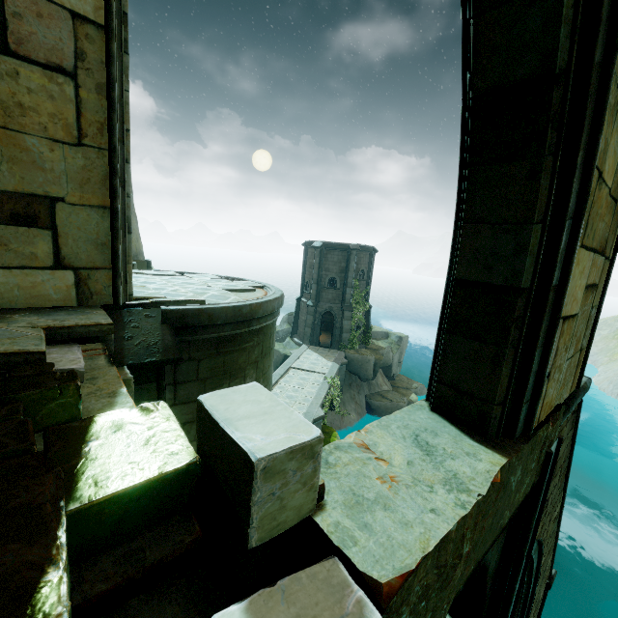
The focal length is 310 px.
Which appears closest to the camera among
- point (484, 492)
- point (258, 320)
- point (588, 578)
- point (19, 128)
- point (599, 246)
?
point (484, 492)

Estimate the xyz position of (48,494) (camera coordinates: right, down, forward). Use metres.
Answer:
(-1.05, 0.75, 1.25)

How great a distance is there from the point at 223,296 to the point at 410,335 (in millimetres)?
77244

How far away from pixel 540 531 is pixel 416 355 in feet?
222

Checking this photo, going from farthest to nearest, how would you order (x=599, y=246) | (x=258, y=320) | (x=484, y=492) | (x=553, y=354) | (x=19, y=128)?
(x=258, y=320)
(x=19, y=128)
(x=599, y=246)
(x=553, y=354)
(x=484, y=492)

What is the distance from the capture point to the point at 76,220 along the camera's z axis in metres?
3.69

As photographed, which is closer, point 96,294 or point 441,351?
point 441,351

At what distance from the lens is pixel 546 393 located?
8.55 ft

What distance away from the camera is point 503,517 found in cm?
236

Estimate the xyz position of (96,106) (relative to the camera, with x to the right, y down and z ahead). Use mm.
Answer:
(-2474, -2350, 3590)

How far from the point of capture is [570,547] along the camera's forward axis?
78.0 feet

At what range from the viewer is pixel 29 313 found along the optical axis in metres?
3.46

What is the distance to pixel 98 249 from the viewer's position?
3.88 metres

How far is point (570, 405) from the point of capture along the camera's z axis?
3316 mm

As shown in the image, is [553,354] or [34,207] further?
[34,207]

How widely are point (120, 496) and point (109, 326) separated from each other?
262 cm

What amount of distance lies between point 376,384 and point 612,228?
92.7 feet

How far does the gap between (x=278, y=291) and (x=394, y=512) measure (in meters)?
6.36

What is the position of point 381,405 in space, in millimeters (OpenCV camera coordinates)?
(6444, 8492, 27312)

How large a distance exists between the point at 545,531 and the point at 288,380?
17.5 m

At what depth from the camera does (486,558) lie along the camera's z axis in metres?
2.86

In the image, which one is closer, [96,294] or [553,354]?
[553,354]

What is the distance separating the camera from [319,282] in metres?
28.9
